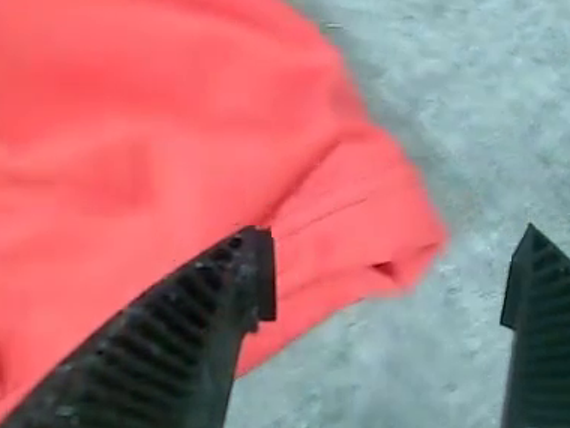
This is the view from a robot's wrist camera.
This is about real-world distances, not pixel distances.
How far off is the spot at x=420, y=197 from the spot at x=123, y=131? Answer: I'd say 100 millimeters.
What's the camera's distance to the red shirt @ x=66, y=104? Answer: 217 millimeters or so.
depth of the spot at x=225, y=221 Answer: 229 millimeters.
